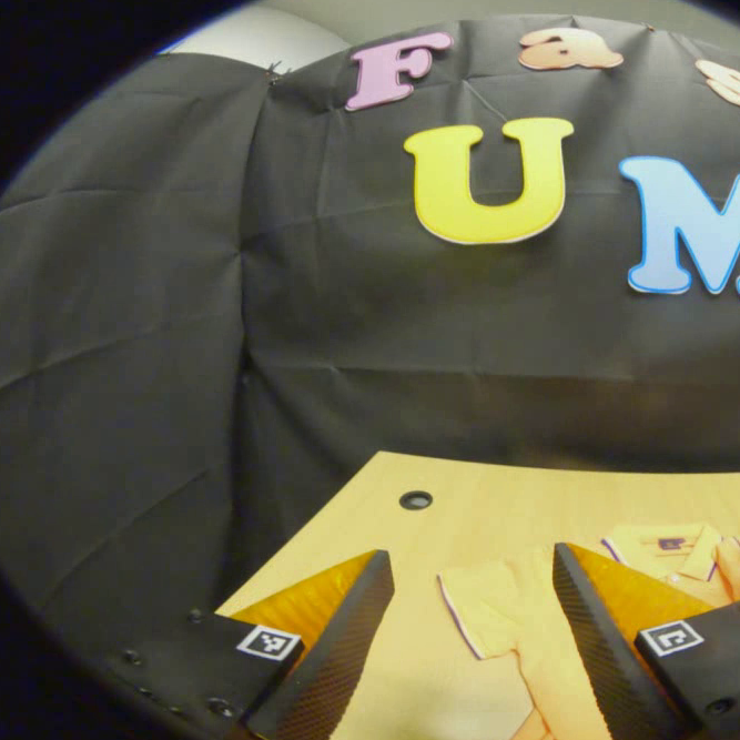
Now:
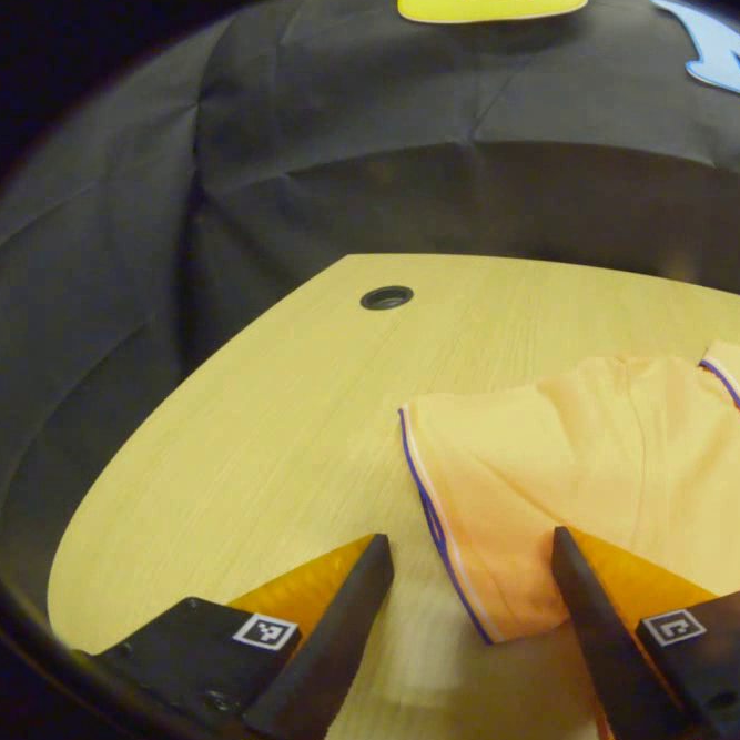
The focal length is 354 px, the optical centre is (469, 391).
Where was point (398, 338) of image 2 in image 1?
[427, 534]
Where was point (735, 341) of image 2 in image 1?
[637, 515]
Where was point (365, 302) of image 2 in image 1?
[402, 502]
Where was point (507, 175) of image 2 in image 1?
[494, 403]
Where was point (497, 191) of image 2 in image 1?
[487, 414]
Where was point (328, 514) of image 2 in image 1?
[409, 619]
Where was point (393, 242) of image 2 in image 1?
[414, 442]
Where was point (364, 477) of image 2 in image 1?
[424, 604]
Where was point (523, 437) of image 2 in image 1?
[498, 585]
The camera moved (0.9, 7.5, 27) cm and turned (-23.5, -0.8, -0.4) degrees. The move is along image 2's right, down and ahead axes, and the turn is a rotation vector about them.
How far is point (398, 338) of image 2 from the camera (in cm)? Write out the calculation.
In image 1: (427, 534)
Lens distortion: too large to triangulate
Depth ~ 32.0 cm
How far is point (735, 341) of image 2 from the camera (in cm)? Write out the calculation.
In image 1: (637, 515)
Lens distortion: too large to triangulate
Depth ~ 29.8 cm
